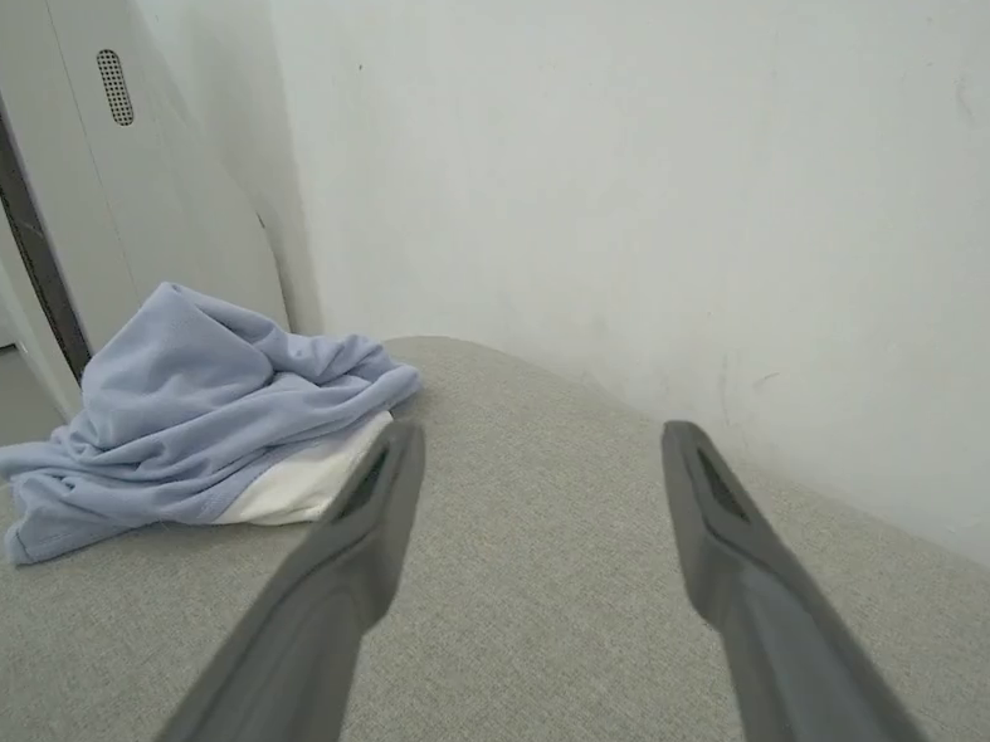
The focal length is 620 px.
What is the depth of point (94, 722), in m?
0.236
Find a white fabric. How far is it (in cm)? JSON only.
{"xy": [284, 498], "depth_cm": 32.1}
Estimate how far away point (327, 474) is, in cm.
34.0
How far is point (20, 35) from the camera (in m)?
0.653
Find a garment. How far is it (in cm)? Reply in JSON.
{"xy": [213, 391], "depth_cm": 33.0}
